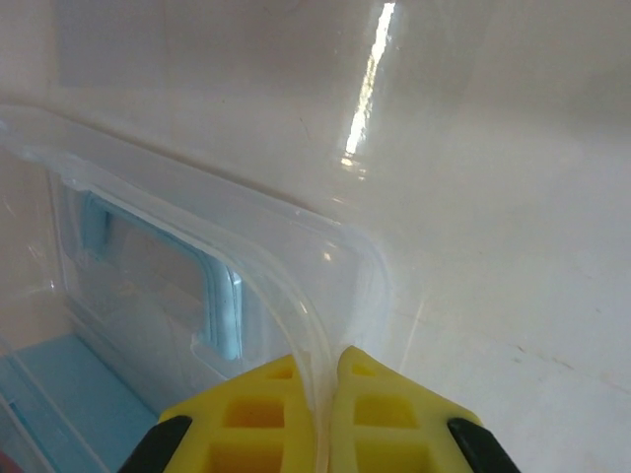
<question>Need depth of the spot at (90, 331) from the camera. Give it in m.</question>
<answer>Approx. 0.275 m</answer>
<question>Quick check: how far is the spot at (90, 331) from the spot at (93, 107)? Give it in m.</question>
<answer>Approx. 0.161 m</answer>
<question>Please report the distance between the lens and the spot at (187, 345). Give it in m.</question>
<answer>Approx. 0.198 m</answer>
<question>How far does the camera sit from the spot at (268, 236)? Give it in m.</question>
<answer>Approx. 0.144 m</answer>
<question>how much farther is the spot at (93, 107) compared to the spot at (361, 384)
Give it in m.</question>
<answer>Approx. 0.126 m</answer>
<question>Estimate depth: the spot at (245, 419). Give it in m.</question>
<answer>Approx. 0.072 m</answer>
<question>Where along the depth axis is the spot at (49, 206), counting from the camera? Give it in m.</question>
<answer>Approx. 0.264 m</answer>
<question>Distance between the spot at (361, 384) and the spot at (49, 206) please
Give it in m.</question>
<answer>Approx. 0.274 m</answer>
